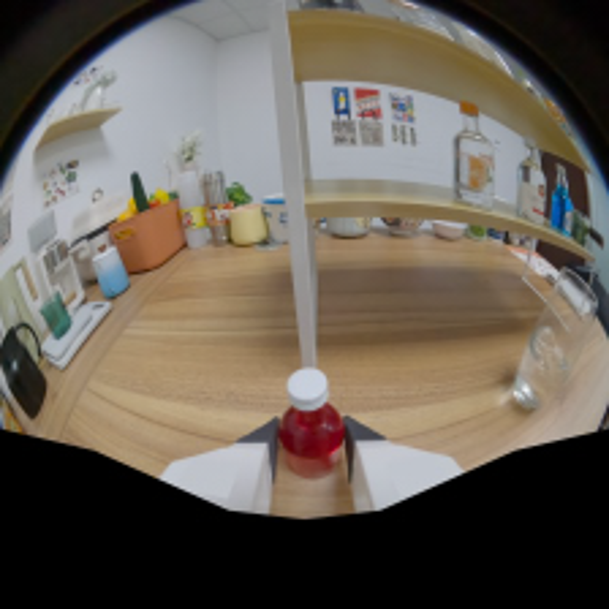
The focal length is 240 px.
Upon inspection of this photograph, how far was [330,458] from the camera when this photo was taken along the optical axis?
115mm

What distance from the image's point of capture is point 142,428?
0.554ft

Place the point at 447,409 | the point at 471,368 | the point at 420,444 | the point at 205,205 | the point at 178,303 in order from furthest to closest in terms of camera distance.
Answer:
the point at 205,205
the point at 178,303
the point at 471,368
the point at 447,409
the point at 420,444

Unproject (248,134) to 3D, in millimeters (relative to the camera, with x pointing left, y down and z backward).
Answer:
(448, -1379, -1495)

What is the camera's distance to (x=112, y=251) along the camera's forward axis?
38.3 cm

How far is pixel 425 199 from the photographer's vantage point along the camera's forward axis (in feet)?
0.475

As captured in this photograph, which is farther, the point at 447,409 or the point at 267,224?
the point at 267,224

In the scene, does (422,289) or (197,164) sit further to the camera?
(197,164)

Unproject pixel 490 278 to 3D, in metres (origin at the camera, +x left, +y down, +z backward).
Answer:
(-0.365, -0.054, -0.357)

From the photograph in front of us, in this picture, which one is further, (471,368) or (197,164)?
(197,164)

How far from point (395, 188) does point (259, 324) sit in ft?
0.732

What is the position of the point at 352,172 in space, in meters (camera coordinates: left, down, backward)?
(-0.377, -1.065, -1.654)

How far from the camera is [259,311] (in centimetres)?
32.3

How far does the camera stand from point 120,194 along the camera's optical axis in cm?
48.5

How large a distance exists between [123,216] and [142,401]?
0.485 m

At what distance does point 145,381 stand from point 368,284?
0.342m

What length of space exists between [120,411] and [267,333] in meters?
0.206

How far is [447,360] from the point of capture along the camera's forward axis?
21.9 centimetres

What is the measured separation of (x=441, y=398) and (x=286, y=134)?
0.789ft

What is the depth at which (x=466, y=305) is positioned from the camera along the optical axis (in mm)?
295

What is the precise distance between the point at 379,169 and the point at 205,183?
1618mm

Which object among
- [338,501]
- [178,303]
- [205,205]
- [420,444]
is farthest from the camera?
[205,205]

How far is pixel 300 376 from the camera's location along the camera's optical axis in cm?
10.4
